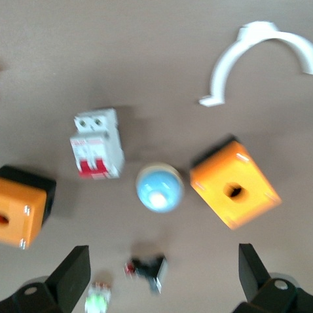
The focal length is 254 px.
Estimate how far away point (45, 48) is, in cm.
29.3
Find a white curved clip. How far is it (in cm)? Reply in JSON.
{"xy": [260, 31], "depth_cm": 27.0}
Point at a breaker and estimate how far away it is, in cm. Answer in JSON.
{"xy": [98, 143], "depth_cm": 27.4}
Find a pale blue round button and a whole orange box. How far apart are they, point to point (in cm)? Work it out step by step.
Pale blue round button: at (160, 187), depth ≈ 32.8 cm
Whole orange box: at (234, 183), depth ≈ 29.4 cm
Offset in the image plane ≈ 9.0 cm
Depth offset = 32.8 - 29.4 = 3.4 cm
Total distance = sqrt(offset in the image plane^2 + depth offset^2) = sqrt(9.0^2 + 3.4^2) = 9.6 cm
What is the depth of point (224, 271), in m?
0.446
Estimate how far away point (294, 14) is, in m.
0.276
